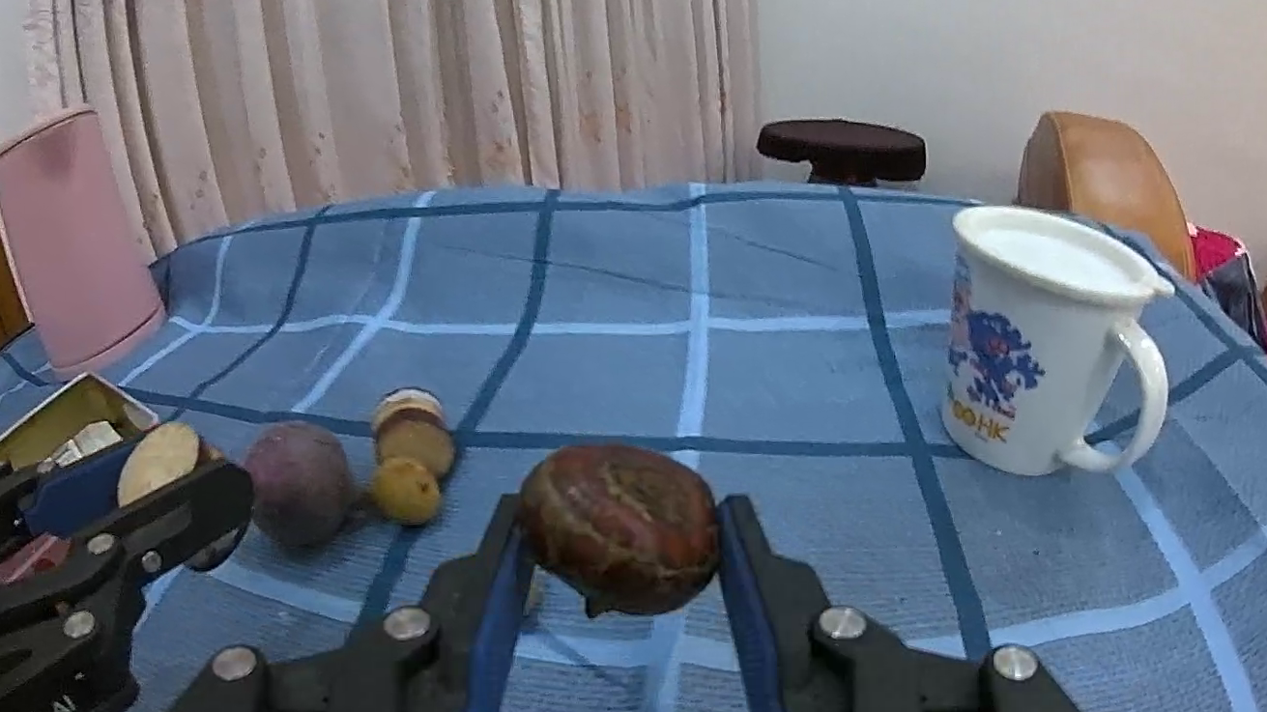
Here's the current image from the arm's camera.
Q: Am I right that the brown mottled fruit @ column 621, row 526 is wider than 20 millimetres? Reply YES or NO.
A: YES
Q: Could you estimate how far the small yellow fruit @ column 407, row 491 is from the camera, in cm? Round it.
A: approx. 21 centimetres
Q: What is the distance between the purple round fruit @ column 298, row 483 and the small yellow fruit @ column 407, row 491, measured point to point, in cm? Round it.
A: approx. 4 centimetres
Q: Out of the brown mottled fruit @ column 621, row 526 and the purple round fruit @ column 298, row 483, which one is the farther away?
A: the purple round fruit
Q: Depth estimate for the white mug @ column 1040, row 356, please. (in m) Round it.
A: approx. 0.18 metres
